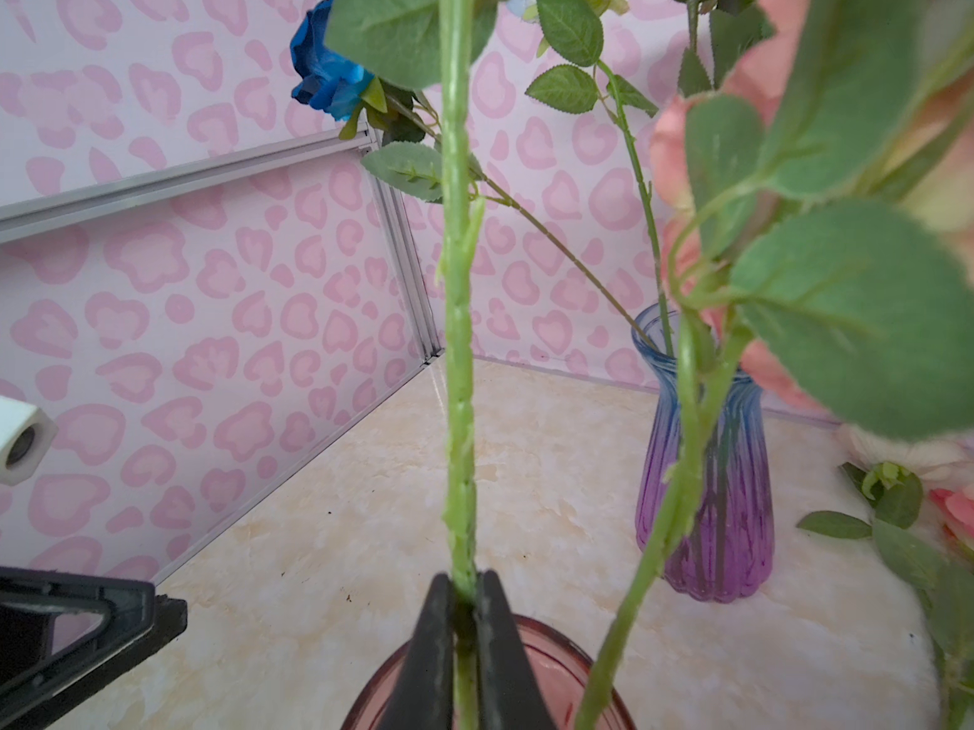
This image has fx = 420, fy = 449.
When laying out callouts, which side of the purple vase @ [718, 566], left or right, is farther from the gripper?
right
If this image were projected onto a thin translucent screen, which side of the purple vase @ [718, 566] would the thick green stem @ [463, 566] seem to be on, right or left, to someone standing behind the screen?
right
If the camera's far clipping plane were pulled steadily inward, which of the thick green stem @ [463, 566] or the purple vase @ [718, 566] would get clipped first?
the purple vase
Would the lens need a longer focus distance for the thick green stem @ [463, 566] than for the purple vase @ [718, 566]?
no
